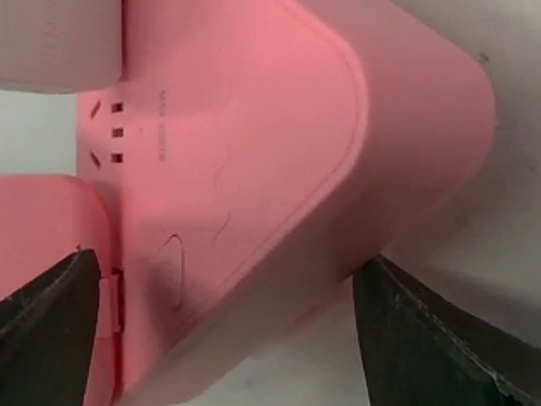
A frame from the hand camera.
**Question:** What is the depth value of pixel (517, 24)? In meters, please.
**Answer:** 0.145 m.

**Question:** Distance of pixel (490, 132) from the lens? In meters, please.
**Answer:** 0.116 m.

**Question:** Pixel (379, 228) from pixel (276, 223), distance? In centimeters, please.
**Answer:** 2.2 cm.

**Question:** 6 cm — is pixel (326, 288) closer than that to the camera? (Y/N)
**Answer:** N.

